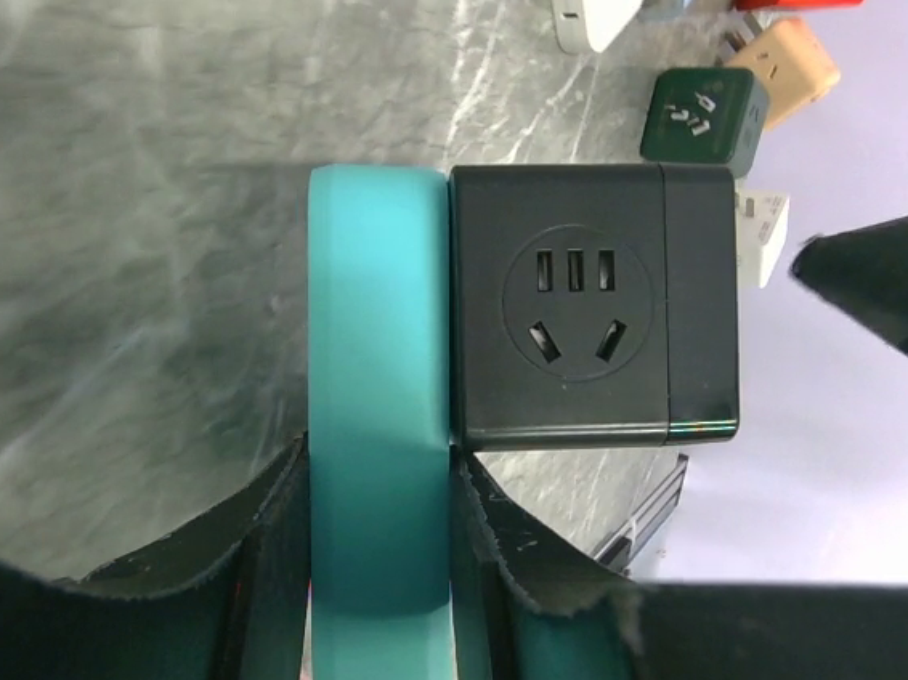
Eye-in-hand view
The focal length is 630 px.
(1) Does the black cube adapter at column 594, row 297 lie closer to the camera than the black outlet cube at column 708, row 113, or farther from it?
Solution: closer
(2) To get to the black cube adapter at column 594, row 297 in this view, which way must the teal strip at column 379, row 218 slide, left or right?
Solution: right
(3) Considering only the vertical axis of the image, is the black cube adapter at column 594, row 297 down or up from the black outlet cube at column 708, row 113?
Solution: down
